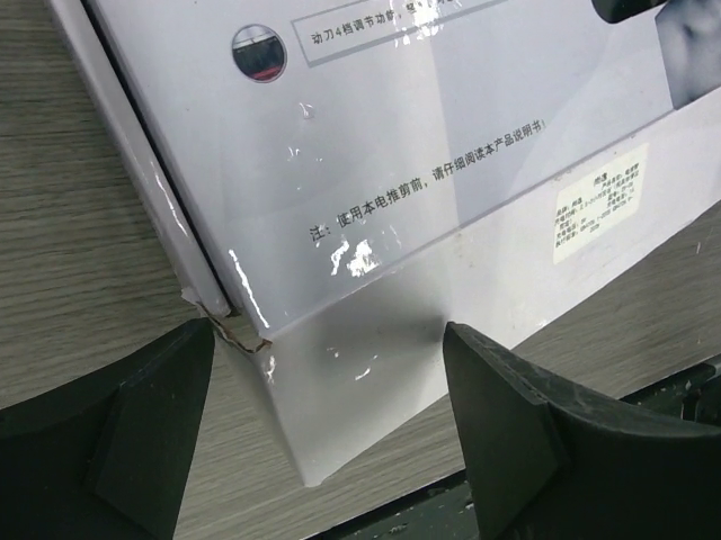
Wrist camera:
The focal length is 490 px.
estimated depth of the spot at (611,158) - 168 mm
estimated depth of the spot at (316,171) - 117 mm
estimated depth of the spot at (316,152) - 117 mm
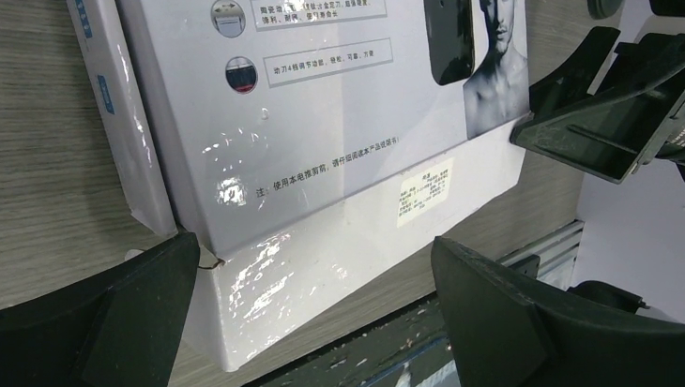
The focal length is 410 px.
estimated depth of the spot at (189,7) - 130 mm
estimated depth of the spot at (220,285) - 149 mm
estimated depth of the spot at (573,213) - 730 mm
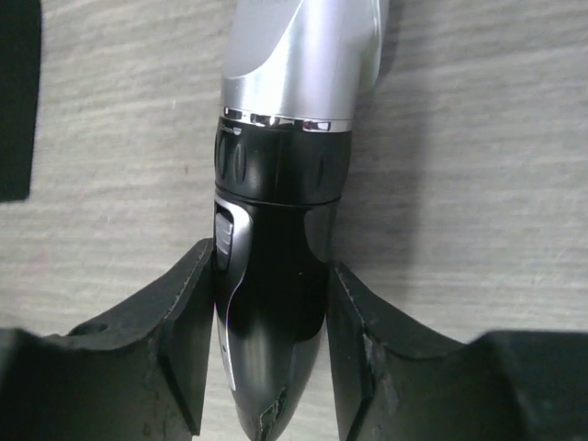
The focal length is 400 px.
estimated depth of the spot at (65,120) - 177 mm
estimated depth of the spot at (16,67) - 164 mm
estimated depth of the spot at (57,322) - 216 mm
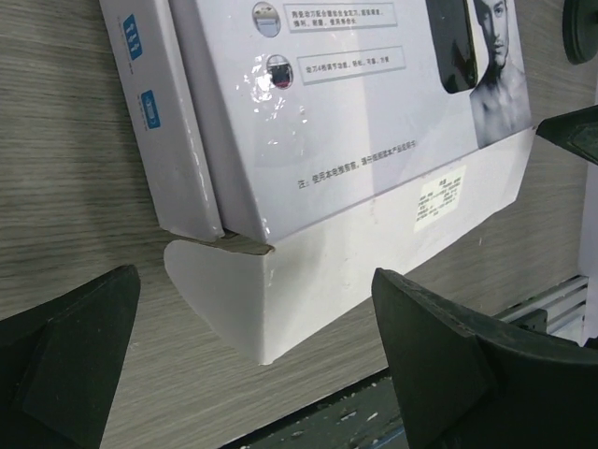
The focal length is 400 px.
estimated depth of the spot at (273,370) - 278 mm
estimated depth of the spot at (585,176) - 693 mm
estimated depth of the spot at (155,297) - 214 mm
